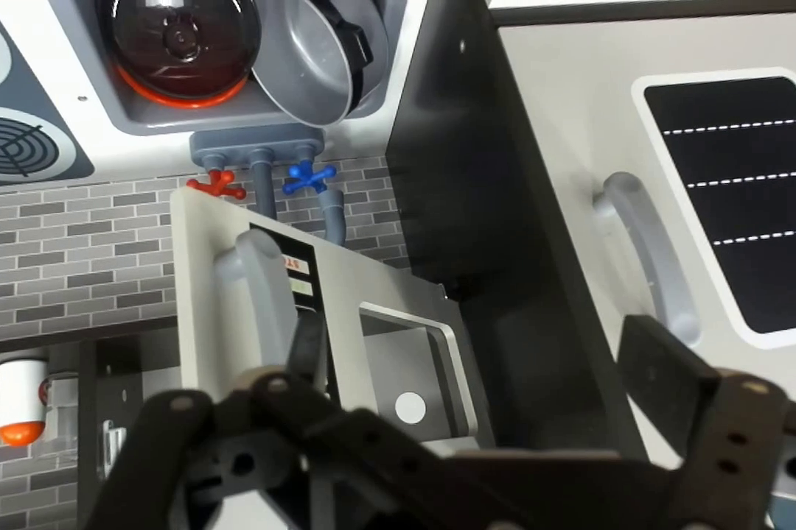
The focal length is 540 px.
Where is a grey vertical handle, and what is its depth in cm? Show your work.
Pixel: (625, 201)
Endpoints: (608, 177), (700, 339)
Size in pixels = √((700 − 608)² + (339 − 177)²) = 186 px
Physical size ≈ 9.2 cm
Distance = focal length × physical size / size in pixels = 540 × 9.2 / 186 = 26.7 cm
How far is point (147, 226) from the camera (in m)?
0.558
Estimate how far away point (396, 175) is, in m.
0.590
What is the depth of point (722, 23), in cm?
37.9
